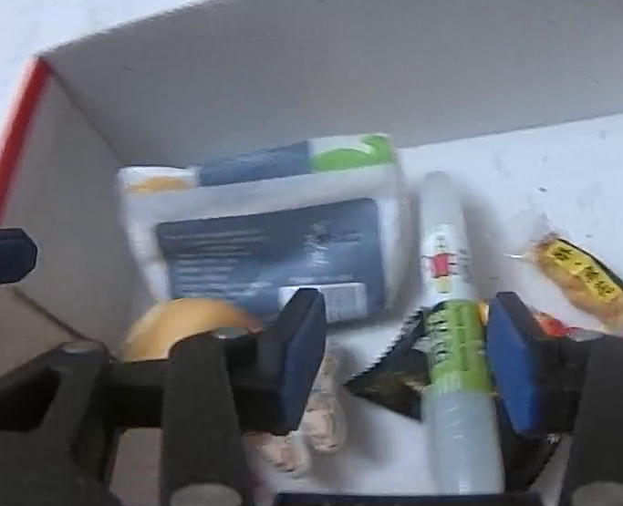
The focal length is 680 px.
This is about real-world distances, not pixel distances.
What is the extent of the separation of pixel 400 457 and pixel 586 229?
12.0 cm

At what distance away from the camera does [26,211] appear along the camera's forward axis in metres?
0.259

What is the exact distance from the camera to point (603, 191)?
10.64 inches

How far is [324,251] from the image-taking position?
0.266 m

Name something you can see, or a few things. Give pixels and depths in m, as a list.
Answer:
- glue stick (456, 319): 0.224 m
- small yellow snack packet (593, 278): 0.237 m

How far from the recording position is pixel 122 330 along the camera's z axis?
1.028 feet

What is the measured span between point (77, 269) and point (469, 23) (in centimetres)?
19.4

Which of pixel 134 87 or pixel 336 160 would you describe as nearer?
pixel 336 160

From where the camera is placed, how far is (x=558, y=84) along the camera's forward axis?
268mm

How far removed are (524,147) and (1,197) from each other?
224mm

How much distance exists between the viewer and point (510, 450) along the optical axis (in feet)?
0.693

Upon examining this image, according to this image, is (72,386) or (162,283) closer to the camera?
(72,386)

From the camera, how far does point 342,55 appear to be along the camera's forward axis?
0.265m

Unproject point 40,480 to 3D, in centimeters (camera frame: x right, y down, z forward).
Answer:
(-2.7, 2.3, 6.1)

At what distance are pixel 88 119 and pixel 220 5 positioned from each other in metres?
0.098

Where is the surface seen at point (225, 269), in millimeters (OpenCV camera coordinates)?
(-34, 7, 270)

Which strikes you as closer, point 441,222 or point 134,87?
point 441,222

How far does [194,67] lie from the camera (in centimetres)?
27.7
